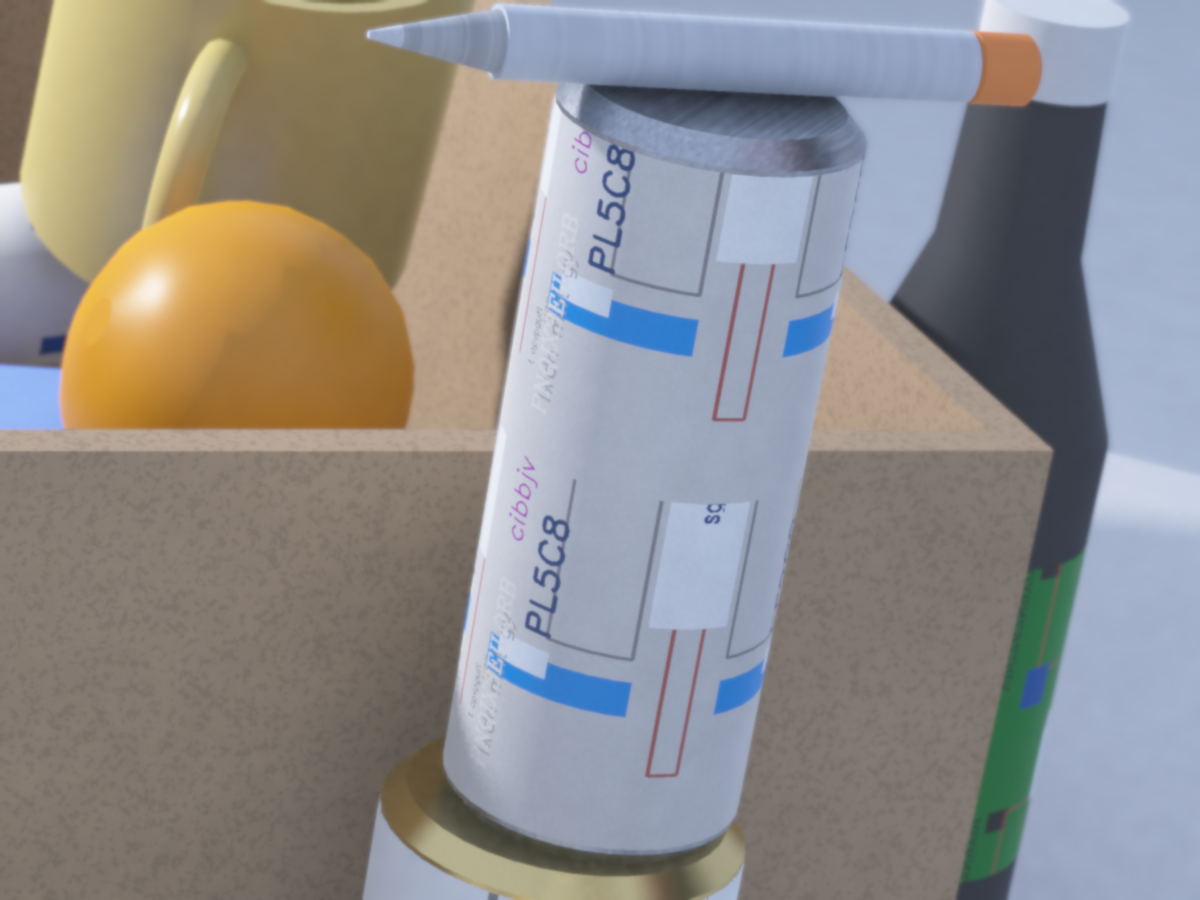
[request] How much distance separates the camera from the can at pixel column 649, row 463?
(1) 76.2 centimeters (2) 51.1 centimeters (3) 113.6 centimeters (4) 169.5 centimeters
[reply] 1
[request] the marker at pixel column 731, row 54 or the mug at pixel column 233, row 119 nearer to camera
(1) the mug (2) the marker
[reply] 2
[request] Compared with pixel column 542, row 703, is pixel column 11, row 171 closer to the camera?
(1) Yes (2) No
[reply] 2
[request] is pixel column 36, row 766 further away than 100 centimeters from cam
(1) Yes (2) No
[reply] 2
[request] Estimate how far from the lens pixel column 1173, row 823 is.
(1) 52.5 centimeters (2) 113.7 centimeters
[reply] 2
